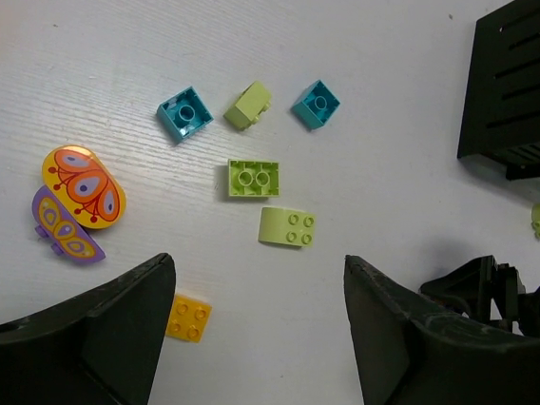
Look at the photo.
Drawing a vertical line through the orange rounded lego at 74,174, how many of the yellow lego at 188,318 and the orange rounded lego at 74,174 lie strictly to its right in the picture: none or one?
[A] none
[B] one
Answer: B
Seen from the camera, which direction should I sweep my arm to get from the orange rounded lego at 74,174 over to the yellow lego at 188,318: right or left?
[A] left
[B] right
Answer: B
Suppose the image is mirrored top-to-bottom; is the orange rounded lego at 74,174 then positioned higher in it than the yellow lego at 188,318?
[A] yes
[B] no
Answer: B
